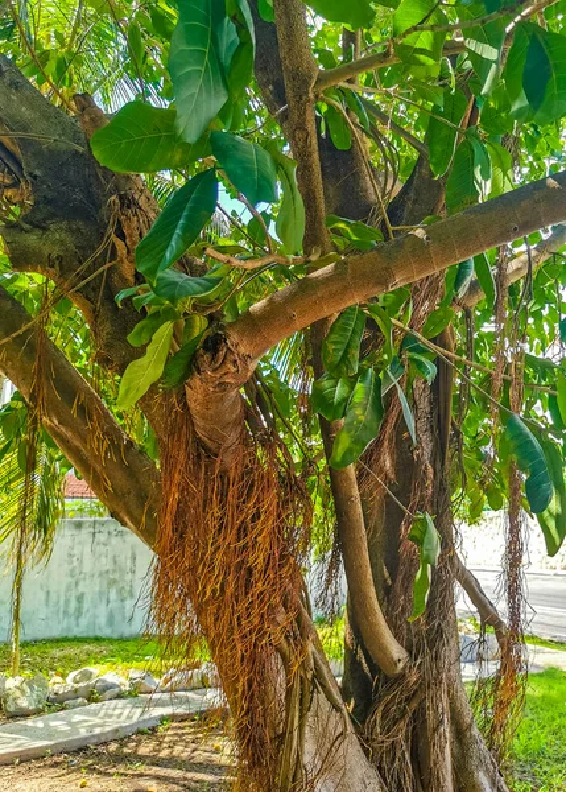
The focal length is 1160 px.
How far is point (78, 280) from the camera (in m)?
3.235
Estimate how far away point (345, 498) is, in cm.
319.8
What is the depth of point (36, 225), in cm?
324.5
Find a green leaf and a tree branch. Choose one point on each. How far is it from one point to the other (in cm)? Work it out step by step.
Green leaf: pixel (144, 141), depth ≈ 216.5 cm
Tree branch: pixel (372, 65), depth ≈ 242.4 cm
Gap in the image plane ≈ 49.6 cm
Depth gap = 242.4 - 216.5 = 25.9 cm
Distance = √(gap in the image plane² + depth gap²) = √(49.6² + 25.9²) = 56.0 cm
